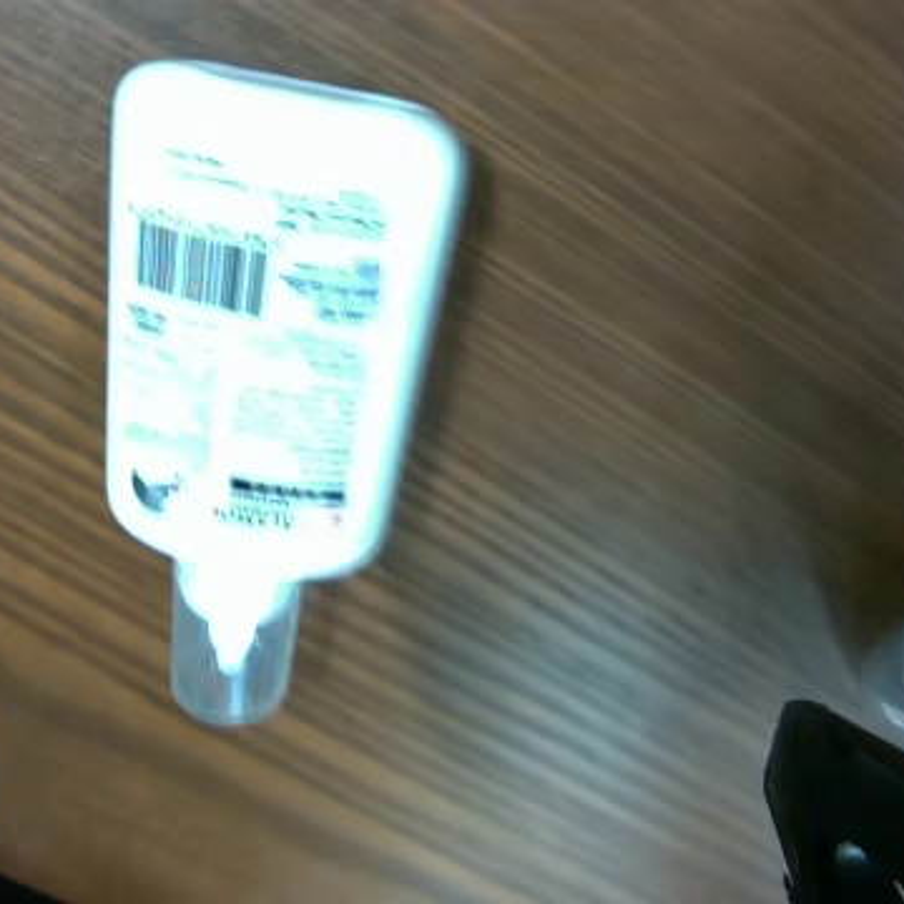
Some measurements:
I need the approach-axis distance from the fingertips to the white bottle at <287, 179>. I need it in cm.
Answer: 7.0 centimeters.
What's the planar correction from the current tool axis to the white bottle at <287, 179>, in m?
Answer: 0.015 meters left, 0.054 meters up.
